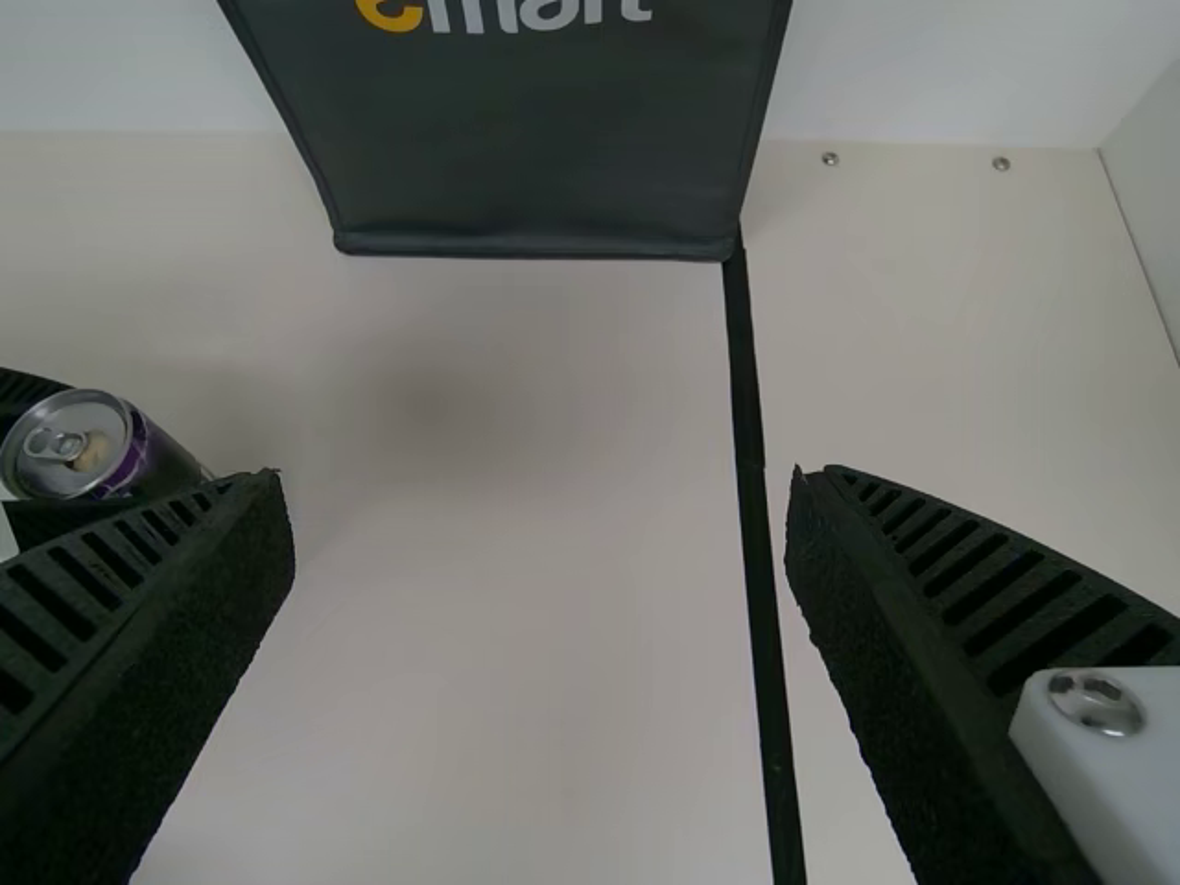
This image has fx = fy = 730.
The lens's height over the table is 42.9 centimeters.
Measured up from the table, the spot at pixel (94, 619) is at 35.0 centimeters.
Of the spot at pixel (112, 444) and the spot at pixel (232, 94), the spot at pixel (232, 94) is lower.
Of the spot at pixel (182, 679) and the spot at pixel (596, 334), the spot at pixel (182, 679) is higher.
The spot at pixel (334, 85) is 14.2 centimeters above the table.
